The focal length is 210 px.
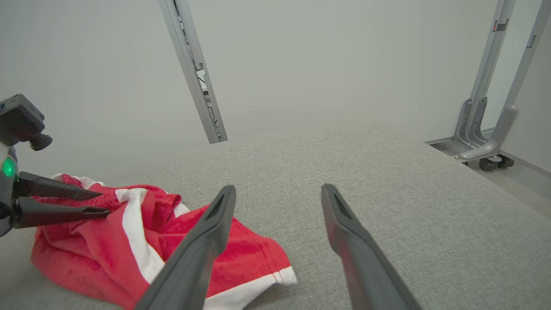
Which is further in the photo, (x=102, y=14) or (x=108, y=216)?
(x=102, y=14)

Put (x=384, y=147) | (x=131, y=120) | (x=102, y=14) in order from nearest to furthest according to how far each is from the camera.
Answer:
(x=384, y=147), (x=102, y=14), (x=131, y=120)

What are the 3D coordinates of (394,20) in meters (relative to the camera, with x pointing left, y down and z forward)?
(-0.366, -0.467, 0.637)

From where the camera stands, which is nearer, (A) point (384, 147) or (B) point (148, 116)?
(A) point (384, 147)

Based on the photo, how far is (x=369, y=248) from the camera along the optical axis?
0.225ft

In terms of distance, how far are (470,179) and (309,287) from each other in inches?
9.56

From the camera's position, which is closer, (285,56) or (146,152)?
(285,56)

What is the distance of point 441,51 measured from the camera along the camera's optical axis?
0.704 metres

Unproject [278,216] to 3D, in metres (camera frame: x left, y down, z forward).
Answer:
(-0.004, 0.050, 0.234)

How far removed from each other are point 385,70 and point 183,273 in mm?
855

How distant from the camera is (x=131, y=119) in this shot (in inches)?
26.19

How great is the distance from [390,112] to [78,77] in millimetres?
1024

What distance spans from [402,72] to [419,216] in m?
0.709

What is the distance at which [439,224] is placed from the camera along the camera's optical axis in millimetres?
203

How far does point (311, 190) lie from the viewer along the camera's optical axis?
0.867 ft

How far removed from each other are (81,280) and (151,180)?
0.186 metres

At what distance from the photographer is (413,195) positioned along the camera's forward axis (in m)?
0.240

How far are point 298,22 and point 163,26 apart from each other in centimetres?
37.6

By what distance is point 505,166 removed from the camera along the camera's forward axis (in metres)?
0.753

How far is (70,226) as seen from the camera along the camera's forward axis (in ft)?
0.635

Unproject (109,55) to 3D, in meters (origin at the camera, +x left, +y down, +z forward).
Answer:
(0.461, -0.322, 0.572)

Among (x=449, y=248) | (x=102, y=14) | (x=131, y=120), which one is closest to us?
(x=449, y=248)

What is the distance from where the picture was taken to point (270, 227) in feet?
0.731
